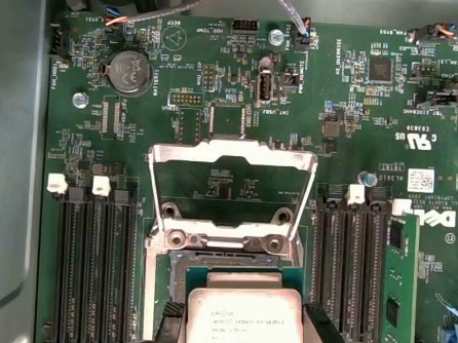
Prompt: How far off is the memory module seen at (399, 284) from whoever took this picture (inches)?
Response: 7

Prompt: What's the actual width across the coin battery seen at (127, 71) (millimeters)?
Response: 22

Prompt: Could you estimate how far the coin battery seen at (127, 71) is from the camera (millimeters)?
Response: 194

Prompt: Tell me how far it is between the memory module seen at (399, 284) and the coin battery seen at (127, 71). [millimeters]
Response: 157

